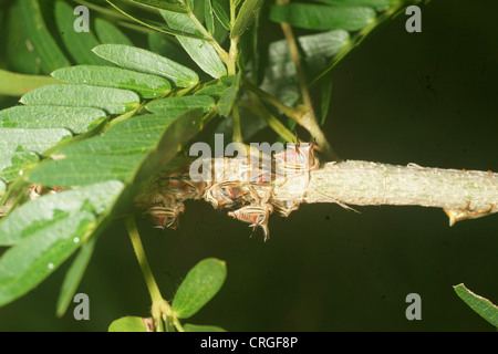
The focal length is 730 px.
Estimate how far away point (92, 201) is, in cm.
15.2
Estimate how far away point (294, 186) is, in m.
0.198
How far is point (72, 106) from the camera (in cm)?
18.8
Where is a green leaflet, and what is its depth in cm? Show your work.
Location: (118, 151)
Edges: (30, 179), (198, 124)
Apparent size = √((198 - 30)² + (179 - 124)²) = 177 px
Actual size ≈ 3.8 cm
Distance from the camera = focal length · actual size / apparent size = 730 · 3.8 / 177 = 15.7 cm
